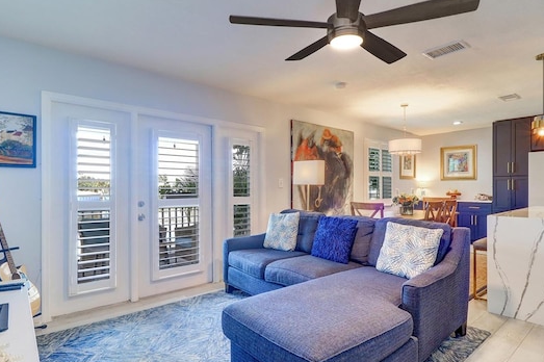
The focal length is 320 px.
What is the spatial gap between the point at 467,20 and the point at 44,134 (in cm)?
351

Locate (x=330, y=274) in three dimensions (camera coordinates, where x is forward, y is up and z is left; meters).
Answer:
(2.50, -0.75, -0.47)

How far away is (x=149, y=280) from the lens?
342 cm

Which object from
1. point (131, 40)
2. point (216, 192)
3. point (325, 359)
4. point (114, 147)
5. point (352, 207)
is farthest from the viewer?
point (352, 207)

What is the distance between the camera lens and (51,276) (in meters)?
2.88

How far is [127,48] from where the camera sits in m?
2.89

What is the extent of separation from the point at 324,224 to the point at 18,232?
2637mm

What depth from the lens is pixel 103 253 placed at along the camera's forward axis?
3155 mm

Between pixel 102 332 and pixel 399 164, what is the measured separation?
5985mm

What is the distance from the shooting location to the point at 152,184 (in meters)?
3.46

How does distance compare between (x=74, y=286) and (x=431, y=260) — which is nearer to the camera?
(x=431, y=260)

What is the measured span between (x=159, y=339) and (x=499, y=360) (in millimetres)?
2377

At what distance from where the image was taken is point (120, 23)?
2.47m

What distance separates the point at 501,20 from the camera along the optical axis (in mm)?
2247

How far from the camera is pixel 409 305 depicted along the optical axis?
1.73m

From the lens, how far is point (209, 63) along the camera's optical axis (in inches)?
126

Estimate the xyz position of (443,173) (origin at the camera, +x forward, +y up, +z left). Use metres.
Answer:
(6.82, 0.17, -3.83)

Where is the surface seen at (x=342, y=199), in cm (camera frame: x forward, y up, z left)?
(525, -31, -120)

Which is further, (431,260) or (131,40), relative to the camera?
(131,40)

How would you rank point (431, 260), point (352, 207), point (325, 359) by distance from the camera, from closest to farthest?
point (325, 359) → point (431, 260) → point (352, 207)

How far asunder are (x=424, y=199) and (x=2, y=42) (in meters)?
4.85

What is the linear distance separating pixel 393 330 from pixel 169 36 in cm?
266
